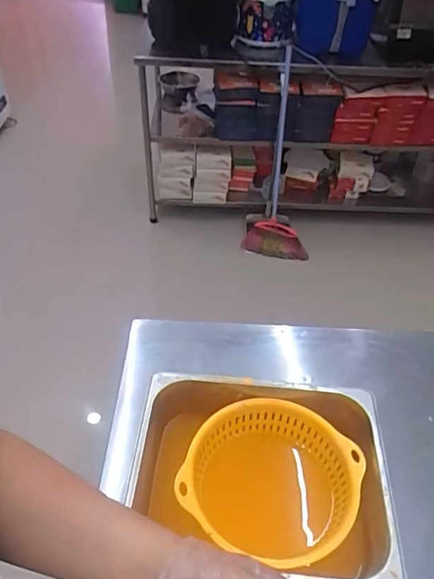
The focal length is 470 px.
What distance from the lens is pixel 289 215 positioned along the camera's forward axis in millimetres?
2637

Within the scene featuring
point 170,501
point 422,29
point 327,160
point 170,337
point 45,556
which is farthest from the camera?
point 327,160

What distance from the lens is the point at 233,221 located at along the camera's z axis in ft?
8.271

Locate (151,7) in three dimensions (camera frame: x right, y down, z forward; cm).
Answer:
(-29.5, -126.6, 216.7)

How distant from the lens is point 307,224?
2.697 m

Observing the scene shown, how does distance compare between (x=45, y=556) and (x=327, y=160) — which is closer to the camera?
(x=45, y=556)

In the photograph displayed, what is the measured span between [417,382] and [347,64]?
5.459 ft

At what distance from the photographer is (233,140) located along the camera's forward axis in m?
2.518

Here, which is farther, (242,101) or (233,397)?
(242,101)

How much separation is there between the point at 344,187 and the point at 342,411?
2.056m

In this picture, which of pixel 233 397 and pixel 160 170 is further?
pixel 160 170

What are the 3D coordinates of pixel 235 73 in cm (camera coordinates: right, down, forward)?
(8.7, -98.8, 220.0)

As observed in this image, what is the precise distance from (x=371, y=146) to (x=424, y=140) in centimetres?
25.5

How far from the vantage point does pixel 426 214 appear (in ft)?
8.666

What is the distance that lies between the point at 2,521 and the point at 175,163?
2.310 m

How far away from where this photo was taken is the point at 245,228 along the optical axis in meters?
2.517

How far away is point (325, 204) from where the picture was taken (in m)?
2.702

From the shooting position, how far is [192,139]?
8.150ft

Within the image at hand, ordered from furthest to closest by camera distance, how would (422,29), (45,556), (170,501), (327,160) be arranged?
(327,160)
(422,29)
(170,501)
(45,556)

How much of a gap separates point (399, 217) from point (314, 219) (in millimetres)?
480

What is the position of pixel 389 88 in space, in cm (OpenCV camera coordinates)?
(75.4, -87.7, 210.2)

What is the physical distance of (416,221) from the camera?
2.685 meters

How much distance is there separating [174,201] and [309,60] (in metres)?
0.972
